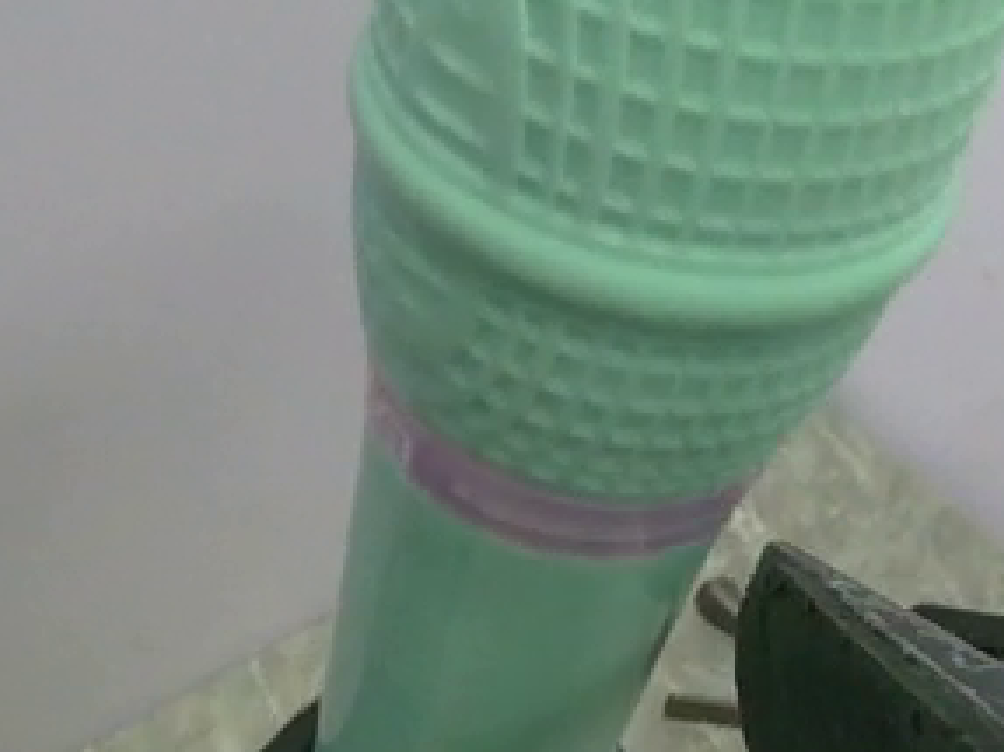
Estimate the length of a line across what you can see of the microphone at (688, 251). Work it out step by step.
Physical span ≈ 3.8 cm
Edges: (359, 142), (877, 314)
Span in the image = √((877 - 359)² + (314 - 142)²) = 546 px
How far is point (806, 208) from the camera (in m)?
0.096
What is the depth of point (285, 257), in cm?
45.6
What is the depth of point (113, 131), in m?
0.372
